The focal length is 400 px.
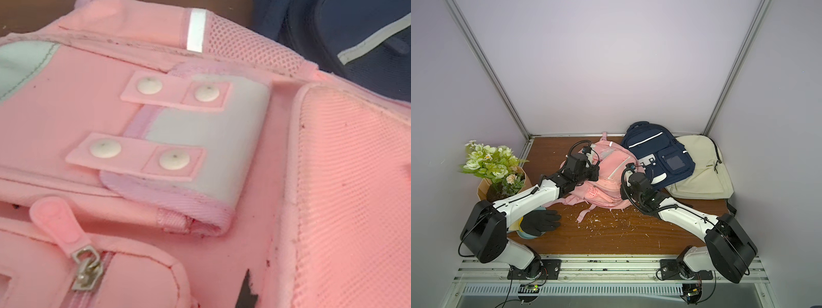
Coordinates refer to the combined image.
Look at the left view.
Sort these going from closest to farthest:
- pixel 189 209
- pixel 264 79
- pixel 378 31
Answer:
pixel 189 209
pixel 264 79
pixel 378 31

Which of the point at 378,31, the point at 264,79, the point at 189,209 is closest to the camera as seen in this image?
the point at 189,209

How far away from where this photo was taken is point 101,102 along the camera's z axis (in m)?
0.22

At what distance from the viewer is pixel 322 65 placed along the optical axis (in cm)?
30.3

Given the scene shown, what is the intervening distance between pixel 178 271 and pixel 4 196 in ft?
0.26

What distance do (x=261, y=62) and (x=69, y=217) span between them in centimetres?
14.2

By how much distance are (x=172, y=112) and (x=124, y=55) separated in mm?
54

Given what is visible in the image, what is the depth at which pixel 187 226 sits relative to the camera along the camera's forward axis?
0.17 meters

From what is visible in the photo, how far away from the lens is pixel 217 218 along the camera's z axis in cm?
16.9

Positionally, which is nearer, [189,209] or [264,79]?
[189,209]

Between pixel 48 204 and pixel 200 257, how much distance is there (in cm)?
6.4

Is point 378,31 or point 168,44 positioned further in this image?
point 378,31

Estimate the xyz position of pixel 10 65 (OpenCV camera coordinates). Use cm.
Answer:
(-10.0, -4.1, 23.2)

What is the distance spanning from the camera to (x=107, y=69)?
23.5 centimetres

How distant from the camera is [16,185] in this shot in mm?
179

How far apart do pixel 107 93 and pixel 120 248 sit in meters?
0.09

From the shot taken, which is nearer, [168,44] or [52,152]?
[52,152]

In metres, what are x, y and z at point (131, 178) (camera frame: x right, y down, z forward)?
(-0.031, 0.011, 0.180)

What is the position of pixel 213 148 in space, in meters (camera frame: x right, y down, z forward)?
(0.005, -0.001, 0.193)

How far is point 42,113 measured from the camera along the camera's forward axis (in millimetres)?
210

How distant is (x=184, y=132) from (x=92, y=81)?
6.2 cm

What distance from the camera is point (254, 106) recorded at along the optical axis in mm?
217

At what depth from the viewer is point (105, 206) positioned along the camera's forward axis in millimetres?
175
